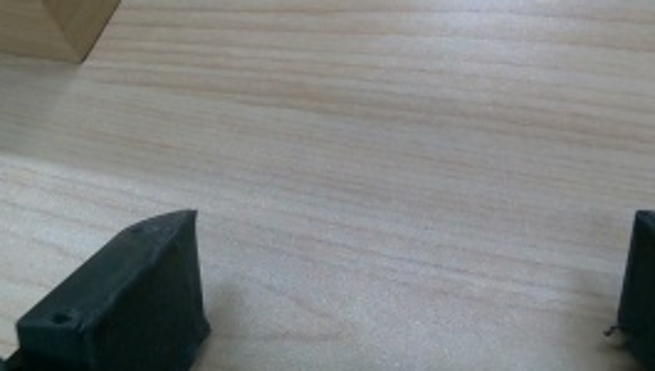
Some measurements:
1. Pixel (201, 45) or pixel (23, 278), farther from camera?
Pixel (201, 45).
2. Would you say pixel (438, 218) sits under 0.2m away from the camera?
Yes.
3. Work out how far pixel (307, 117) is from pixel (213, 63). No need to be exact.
0.03m.
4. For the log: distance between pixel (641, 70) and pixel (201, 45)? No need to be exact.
0.11m.
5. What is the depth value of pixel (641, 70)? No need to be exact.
0.13m.
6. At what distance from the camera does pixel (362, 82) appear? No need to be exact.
0.13m.
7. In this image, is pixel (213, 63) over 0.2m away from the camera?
No.
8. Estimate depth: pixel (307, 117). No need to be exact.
0.13m.
